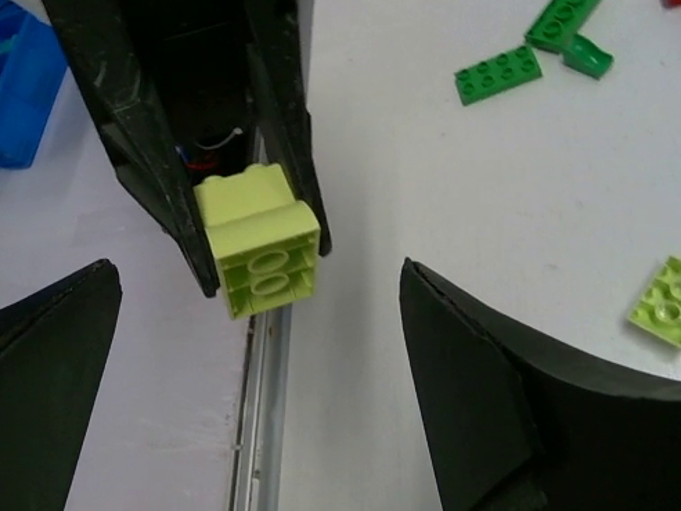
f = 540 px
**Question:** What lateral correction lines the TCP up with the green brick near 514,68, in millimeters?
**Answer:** 193 millimeters to the right.

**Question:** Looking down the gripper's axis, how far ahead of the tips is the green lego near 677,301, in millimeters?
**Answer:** 77 millimeters.

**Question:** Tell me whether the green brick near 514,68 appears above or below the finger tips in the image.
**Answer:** Above.

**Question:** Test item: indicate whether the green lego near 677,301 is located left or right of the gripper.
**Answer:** Right.

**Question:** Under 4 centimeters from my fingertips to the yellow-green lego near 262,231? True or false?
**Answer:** True.

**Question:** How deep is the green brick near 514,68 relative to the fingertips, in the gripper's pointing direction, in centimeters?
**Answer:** 28.8 centimeters.

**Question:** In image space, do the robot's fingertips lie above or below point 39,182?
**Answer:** Below.

